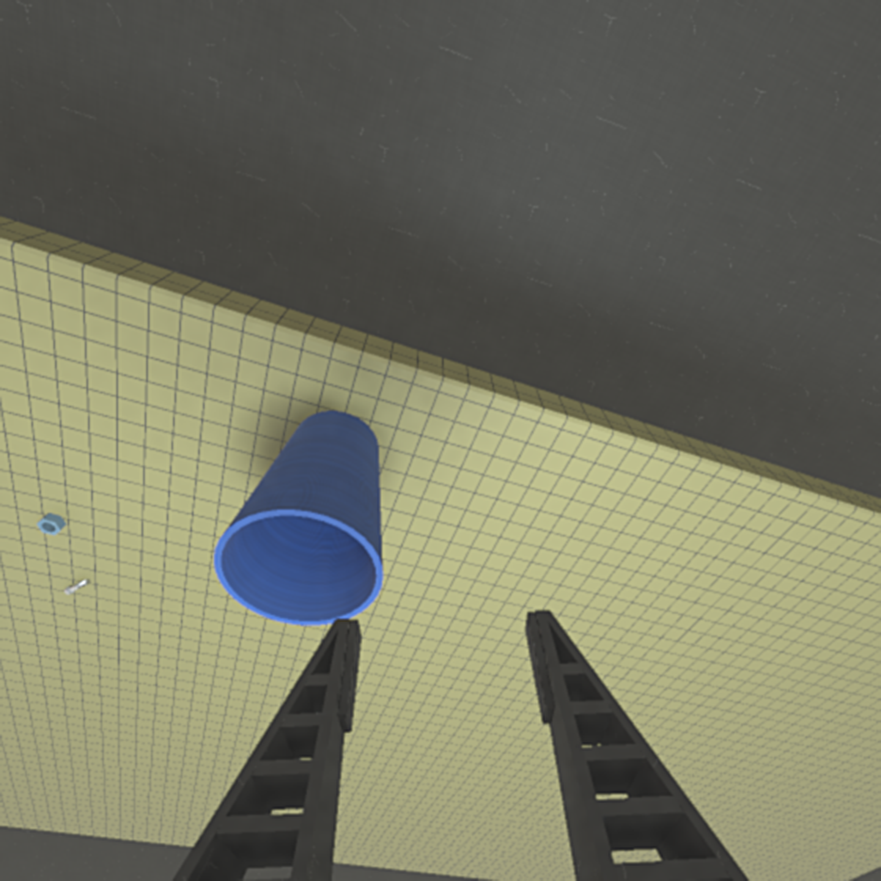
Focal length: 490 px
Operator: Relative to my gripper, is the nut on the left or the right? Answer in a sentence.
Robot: For the nut, it's left.
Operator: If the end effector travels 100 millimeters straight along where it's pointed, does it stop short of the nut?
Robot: yes
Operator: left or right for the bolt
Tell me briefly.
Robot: Confirmed: left.
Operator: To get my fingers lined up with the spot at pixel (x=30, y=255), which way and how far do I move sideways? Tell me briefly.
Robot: Should be 196 millimeters to the left.
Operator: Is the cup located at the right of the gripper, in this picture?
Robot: no
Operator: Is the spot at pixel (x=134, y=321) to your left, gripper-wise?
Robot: yes
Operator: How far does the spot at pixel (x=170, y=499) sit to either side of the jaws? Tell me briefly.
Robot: Should be 174 millimeters to the left.
